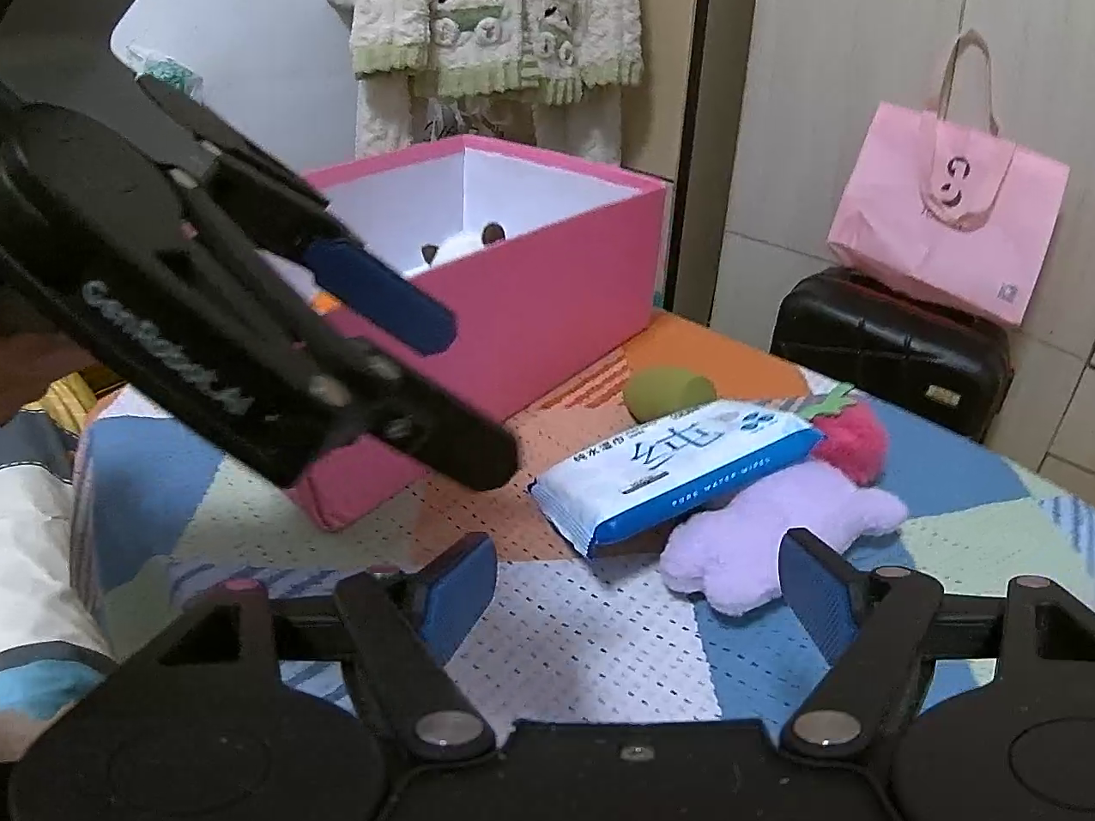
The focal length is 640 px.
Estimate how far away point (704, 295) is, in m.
1.421
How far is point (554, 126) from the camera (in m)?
1.257
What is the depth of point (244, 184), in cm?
14.8
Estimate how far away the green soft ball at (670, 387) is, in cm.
37.6
